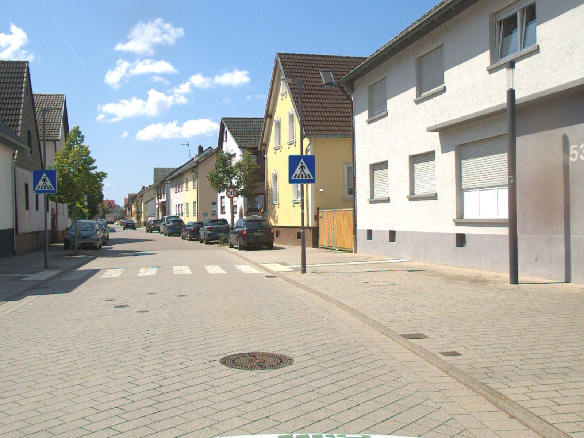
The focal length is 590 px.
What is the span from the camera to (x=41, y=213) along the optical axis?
33.1 meters

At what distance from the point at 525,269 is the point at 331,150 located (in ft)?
53.1

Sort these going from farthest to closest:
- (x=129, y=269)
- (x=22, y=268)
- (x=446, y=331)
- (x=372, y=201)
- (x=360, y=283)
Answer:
(x=372, y=201)
(x=22, y=268)
(x=129, y=269)
(x=360, y=283)
(x=446, y=331)

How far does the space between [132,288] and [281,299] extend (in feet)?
13.1

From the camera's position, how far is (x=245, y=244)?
93.1 feet

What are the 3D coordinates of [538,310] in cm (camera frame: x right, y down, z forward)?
(374, 132, 895)

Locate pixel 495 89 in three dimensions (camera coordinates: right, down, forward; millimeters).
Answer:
(5014, -3044, 14480)

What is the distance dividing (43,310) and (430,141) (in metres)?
12.0

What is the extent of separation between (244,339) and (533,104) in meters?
9.12

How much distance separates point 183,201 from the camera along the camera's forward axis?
68.3 metres

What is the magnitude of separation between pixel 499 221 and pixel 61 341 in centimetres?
1068

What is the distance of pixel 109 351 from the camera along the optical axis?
269 inches

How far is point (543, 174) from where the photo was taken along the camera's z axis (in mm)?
12853

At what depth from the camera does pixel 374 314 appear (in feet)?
29.9

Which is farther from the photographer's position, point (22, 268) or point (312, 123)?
point (312, 123)

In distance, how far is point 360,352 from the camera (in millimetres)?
6660

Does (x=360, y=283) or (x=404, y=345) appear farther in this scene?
(x=360, y=283)

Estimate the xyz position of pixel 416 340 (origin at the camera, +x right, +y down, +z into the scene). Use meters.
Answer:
(1.54, 1.44, 7.32)

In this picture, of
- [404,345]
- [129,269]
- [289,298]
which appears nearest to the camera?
[404,345]

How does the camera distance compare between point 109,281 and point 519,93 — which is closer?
point 519,93

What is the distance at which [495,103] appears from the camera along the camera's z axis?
14533mm

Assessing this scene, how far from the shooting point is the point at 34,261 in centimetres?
2394

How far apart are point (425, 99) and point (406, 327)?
11.3 meters
